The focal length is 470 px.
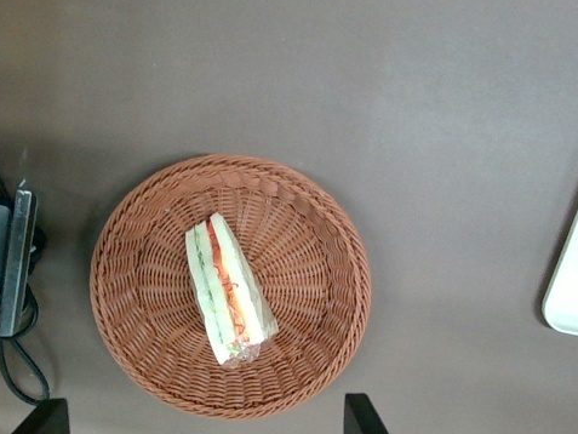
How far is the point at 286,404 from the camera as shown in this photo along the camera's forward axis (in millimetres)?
515

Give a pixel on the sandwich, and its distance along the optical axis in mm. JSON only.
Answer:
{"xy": [228, 290], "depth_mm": 443}

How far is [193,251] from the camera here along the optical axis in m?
0.481

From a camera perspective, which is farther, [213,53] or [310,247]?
[310,247]

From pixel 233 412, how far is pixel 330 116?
1.118 ft

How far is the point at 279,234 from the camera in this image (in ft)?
1.680

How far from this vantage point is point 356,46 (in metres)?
0.490

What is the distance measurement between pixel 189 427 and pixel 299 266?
10.30 inches

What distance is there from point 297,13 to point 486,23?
19.0 centimetres

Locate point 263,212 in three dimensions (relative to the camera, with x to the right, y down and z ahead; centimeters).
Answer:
(-2.8, -0.4, 50.8)

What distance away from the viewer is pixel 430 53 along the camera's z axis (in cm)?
49.5

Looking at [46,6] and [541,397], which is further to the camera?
[541,397]

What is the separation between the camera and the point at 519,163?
0.522 metres

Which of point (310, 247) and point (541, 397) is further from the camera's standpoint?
point (541, 397)

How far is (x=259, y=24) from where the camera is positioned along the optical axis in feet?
1.583

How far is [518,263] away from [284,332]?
0.922ft

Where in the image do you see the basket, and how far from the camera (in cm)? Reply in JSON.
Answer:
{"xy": [141, 337], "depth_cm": 52.1}

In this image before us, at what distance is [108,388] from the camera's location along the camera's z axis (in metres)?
0.562

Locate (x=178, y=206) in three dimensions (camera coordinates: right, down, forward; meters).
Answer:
(-0.119, -0.011, 0.505)
